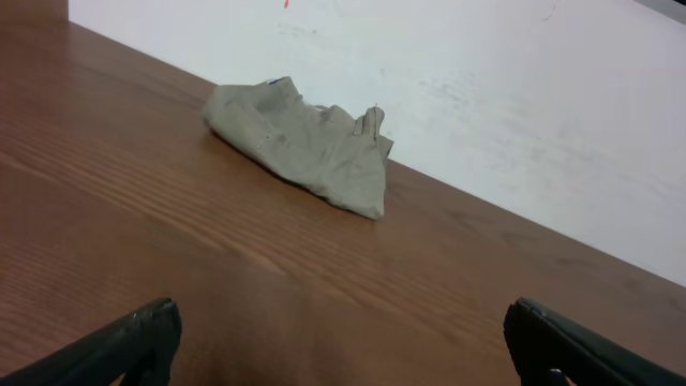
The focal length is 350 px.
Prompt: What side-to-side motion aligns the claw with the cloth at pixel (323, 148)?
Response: 1.2 in to the left or so.

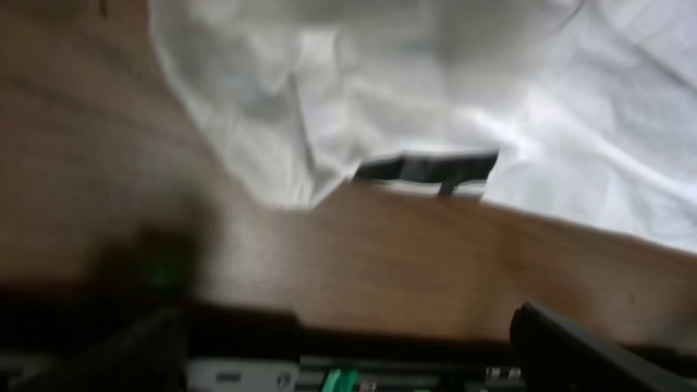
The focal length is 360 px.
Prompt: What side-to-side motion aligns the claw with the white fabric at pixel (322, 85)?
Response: 0.5 in to the left or so.

